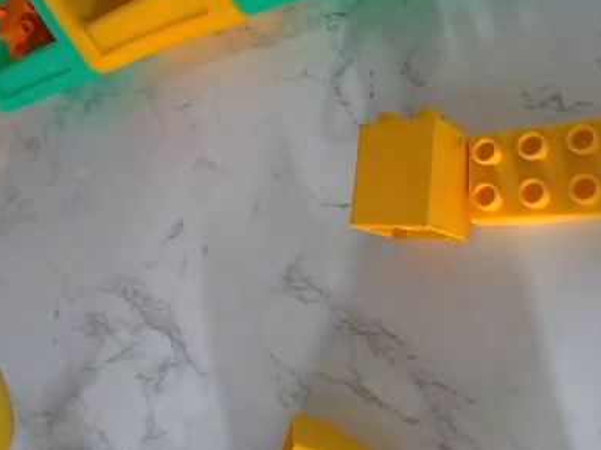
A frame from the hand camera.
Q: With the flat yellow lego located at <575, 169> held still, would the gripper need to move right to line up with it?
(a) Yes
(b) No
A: (a) Yes
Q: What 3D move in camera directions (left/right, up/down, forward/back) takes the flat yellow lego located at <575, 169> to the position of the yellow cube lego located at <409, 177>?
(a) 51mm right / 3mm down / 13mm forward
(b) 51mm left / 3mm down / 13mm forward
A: (b) 51mm left / 3mm down / 13mm forward
